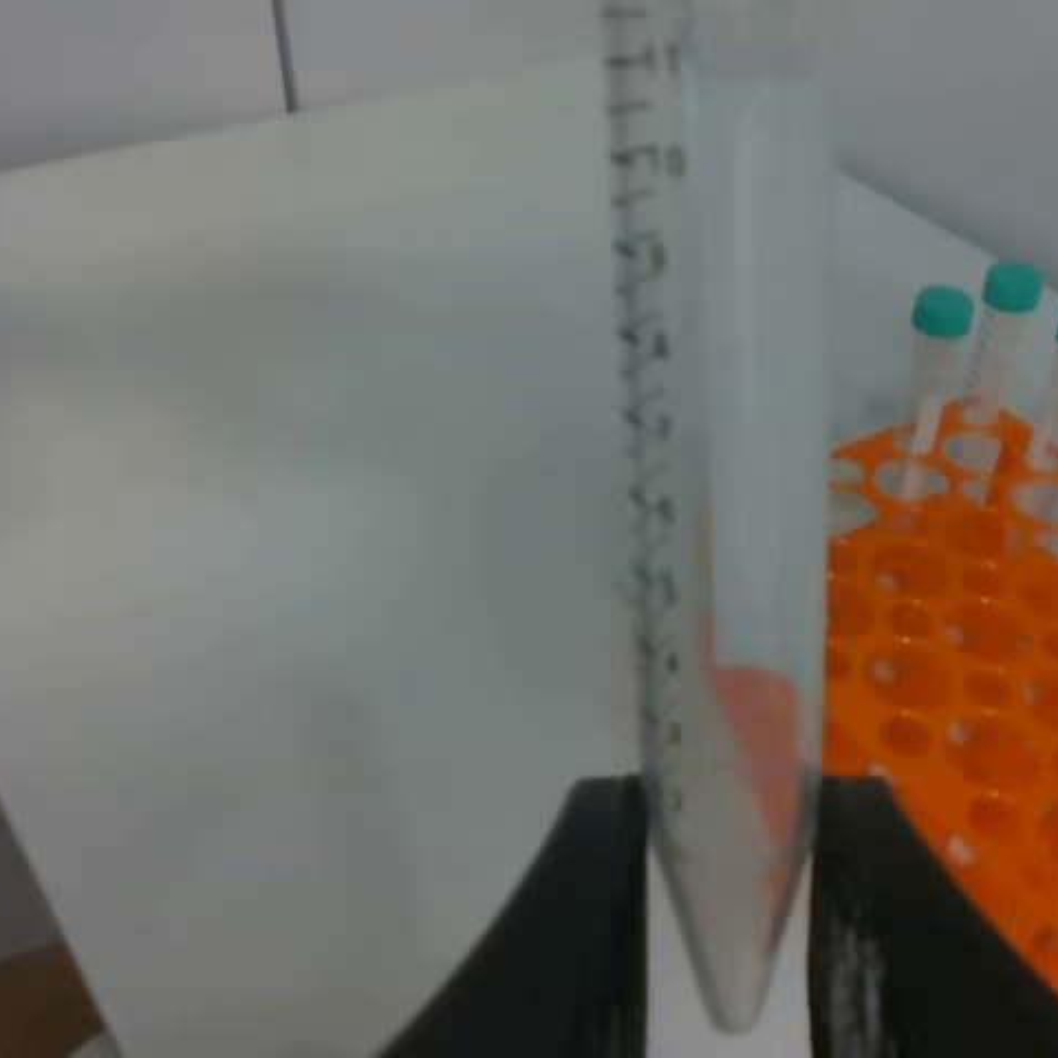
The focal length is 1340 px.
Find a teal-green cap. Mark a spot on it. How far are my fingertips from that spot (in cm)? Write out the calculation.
Where the fingertips would meet: at (713, 864), depth ≈ 12.0 cm
Teal-green cap: at (942, 314), depth ≈ 46.4 cm
Ahead = object depth − fingertip depth = 46.4 − 12.0 = 34.4 cm
Right of the fingertips ≈ 8.6 cm
Down from the fingertips ≈ -10.4 cm
Straight-line distance = √(ahead² + right² + down²) = √(34.4² + 8.6² + (-10.4)²) = 37.0 cm
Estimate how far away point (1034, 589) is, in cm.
44.7
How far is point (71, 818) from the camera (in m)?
0.41
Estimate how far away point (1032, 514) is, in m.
0.49
